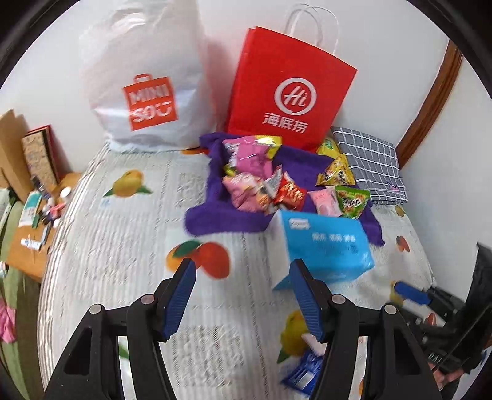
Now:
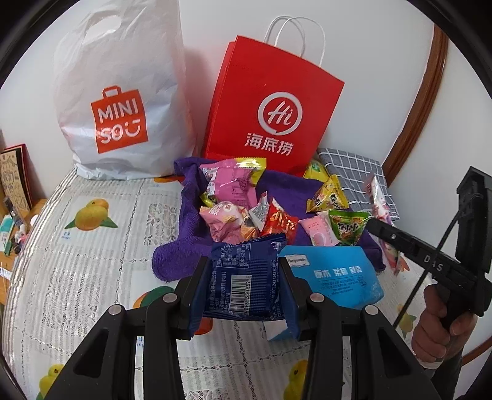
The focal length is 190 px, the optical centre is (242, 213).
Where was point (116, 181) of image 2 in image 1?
[147, 153]
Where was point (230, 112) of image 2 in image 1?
[250, 94]
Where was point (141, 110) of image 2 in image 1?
[171, 94]
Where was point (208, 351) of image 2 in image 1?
[224, 292]
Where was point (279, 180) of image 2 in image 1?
[293, 155]
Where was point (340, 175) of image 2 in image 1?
[351, 154]
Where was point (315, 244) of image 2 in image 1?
[320, 213]
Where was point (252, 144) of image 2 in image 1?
[270, 122]
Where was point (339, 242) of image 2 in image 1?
[342, 214]
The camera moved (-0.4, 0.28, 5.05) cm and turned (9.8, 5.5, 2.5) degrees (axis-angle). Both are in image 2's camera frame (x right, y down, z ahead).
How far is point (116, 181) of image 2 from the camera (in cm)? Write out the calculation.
Same point in image 1: (147, 153)
Lens distortion: too large to triangulate
Depth ≈ 27.6 cm
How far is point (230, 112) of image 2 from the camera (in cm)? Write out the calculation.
Same point in image 1: (250, 94)
Lens distortion: too large to triangulate
Depth ≈ 28.5 cm
